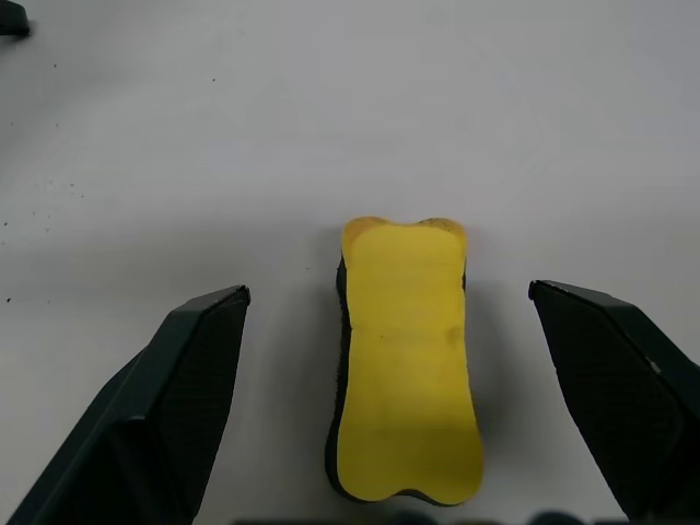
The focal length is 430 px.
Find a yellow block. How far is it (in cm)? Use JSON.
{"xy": [407, 432], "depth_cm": 9.1}
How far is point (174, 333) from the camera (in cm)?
7.2
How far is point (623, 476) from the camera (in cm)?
7.1
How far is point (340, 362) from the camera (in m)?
0.115
